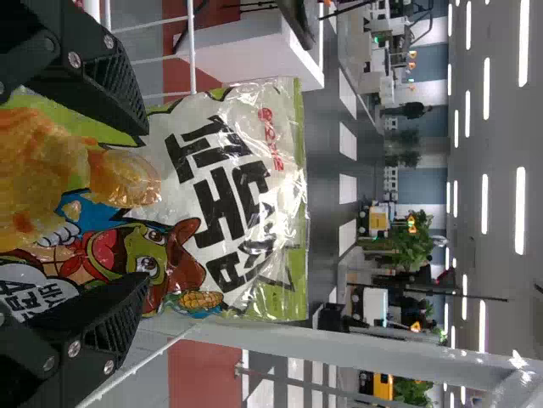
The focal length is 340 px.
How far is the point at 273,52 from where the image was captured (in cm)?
169.8

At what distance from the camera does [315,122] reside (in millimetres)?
4075

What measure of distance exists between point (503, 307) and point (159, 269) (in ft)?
19.064

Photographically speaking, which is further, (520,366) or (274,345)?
(274,345)

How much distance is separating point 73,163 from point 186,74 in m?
1.893

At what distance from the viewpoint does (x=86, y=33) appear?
0.399 feet

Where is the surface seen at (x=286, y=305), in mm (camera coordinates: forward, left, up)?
(218, -7, -68)

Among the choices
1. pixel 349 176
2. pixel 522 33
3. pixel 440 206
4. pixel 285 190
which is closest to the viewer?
pixel 285 190

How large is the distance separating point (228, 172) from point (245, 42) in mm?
1603

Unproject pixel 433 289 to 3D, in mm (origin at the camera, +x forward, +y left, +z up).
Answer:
(4962, -2367, -1306)

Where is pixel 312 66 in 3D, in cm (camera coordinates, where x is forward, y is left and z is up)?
(194.6, -21.8, 79.1)

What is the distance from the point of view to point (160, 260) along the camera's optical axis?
0.182 m

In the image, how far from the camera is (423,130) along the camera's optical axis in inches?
281.65

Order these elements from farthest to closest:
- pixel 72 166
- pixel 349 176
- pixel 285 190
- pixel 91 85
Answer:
pixel 349 176, pixel 285 190, pixel 72 166, pixel 91 85

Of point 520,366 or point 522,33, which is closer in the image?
point 520,366

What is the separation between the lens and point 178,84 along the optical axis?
1.819 metres

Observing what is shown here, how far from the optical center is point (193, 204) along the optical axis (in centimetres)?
17.5

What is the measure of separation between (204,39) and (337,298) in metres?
4.425

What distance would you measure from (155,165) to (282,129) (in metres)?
0.086

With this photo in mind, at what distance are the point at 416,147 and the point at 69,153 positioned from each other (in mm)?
7814

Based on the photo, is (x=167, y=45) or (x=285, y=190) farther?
(x=167, y=45)

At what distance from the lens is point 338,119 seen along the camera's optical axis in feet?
16.474

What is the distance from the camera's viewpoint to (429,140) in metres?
7.100
